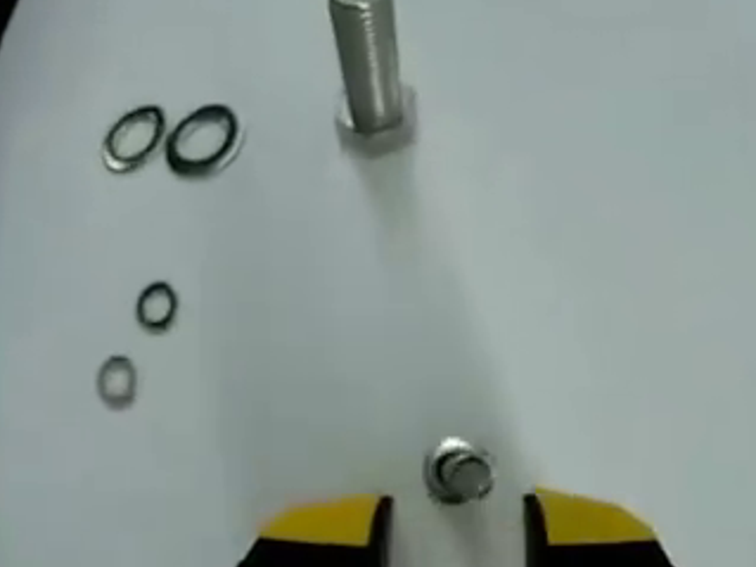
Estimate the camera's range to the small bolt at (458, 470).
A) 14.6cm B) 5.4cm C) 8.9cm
A) 14.6cm
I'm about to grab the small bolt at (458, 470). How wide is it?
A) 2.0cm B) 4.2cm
A) 2.0cm
